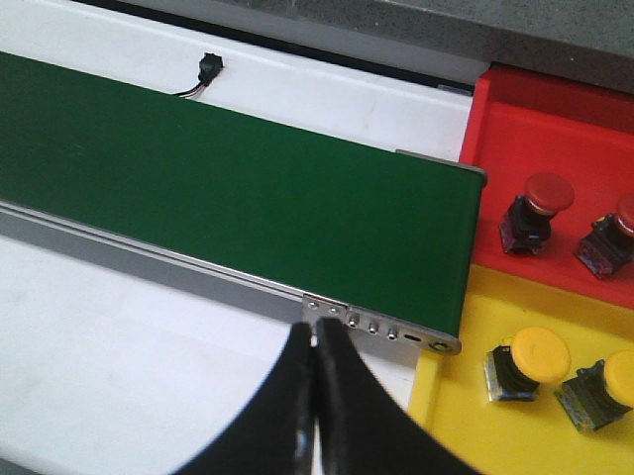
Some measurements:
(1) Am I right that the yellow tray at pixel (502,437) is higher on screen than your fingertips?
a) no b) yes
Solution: a
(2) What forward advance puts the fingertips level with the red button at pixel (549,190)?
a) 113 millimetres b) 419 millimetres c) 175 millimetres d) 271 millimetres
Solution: d
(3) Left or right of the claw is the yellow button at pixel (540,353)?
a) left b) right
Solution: b
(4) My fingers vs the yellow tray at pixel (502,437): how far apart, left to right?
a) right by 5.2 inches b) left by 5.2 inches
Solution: a
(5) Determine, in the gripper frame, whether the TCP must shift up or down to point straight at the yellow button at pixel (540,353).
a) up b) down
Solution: b
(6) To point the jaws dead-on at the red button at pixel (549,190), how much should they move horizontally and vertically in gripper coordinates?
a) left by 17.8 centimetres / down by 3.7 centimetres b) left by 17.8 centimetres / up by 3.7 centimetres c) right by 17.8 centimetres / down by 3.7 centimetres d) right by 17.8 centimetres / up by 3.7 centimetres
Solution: c
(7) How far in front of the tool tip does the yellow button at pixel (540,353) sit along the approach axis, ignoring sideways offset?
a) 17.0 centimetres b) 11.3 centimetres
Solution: a
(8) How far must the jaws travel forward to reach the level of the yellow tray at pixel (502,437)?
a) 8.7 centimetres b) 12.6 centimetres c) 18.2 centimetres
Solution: c
